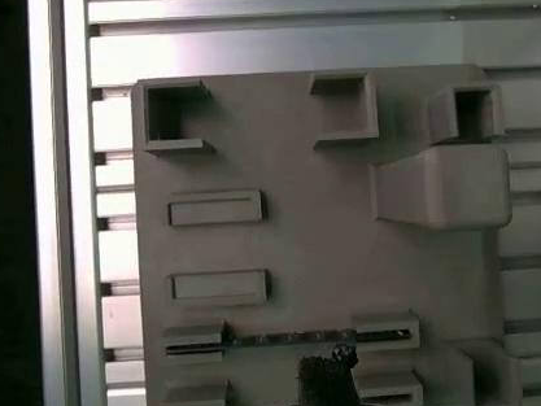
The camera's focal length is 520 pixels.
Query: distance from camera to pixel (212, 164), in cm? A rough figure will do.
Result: 31 centimeters
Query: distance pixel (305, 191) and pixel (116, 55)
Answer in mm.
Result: 143 millimeters
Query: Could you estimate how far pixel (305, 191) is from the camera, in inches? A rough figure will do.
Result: 12 inches
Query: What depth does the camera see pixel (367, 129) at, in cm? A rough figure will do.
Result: 27 centimeters
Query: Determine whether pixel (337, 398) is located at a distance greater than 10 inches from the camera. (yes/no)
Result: No
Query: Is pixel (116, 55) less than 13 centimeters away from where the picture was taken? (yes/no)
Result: No
